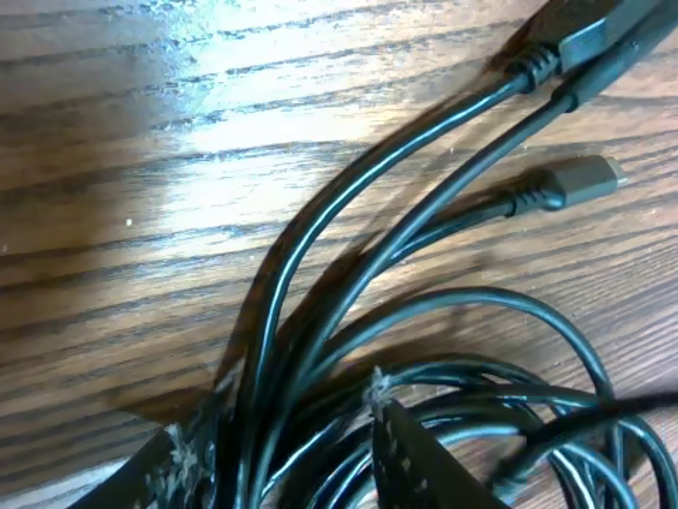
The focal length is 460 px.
Left of the end effector or right of it, where's the silver-tipped plug at (581, 180)?
Answer: Right
Along the approach axis only, how far from the fingertips to the silver-tipped plug at (581, 180)?
Answer: ~42 millimetres
